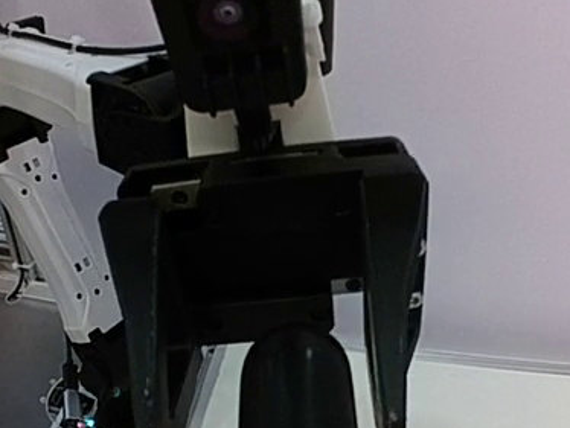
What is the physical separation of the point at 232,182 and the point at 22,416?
1.785 ft

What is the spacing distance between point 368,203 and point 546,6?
18.35 inches

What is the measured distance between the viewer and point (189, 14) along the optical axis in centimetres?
12.0

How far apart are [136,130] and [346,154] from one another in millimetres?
138

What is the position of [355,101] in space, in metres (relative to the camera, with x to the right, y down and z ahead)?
(0.077, -0.125, 0.563)

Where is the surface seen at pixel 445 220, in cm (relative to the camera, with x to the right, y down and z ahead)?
(19.8, 0.6, 62.1)

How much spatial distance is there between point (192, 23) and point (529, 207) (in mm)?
572

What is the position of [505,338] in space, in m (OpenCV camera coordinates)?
(0.325, 0.180, 0.704)

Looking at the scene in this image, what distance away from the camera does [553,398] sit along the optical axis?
59.6 centimetres

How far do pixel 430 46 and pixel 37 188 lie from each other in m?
0.41

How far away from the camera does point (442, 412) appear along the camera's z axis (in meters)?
0.58

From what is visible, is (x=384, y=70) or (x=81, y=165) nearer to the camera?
(x=384, y=70)

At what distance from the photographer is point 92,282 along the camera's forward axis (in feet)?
1.51

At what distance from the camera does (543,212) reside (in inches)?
23.34

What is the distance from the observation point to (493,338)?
706mm

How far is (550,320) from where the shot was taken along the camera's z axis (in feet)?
2.22

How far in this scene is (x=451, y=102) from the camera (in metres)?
0.55

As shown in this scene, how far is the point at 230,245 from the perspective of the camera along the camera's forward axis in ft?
0.55

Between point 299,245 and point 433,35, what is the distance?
0.42 m

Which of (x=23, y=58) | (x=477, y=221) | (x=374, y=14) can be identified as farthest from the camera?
(x=477, y=221)

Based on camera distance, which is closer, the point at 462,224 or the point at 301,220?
the point at 301,220

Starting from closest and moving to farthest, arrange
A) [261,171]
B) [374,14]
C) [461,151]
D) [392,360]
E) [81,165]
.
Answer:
1. [392,360]
2. [261,171]
3. [374,14]
4. [461,151]
5. [81,165]
